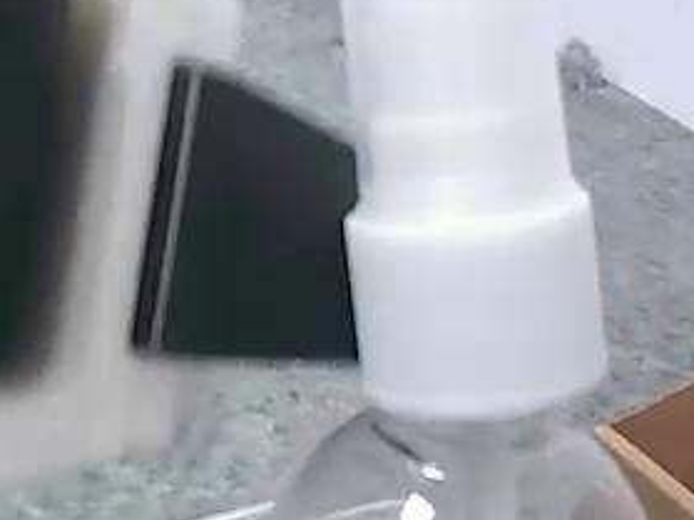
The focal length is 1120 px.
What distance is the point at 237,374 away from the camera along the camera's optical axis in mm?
343

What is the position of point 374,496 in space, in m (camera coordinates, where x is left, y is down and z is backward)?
(-0.002, 0.023, -0.107)

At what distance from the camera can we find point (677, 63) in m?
0.56

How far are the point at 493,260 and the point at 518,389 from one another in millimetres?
12

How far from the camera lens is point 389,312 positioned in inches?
3.94

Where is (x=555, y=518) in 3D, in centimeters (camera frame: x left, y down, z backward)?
(-1.9, 2.4, -10.2)

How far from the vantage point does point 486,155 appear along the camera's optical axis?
0.10 metres

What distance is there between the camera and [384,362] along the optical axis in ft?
0.33

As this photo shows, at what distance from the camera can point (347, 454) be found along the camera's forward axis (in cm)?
11.1

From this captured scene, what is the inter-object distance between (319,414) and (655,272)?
0.17m

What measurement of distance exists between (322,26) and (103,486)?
34.3cm

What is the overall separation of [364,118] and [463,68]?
0.033ft

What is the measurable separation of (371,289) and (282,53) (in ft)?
1.54

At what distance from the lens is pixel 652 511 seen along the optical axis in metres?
0.26

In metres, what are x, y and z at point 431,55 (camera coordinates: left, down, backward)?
(-0.007, -0.017, -0.094)

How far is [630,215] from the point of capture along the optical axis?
465mm

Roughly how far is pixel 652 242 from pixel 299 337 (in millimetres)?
366

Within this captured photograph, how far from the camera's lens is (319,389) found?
343mm
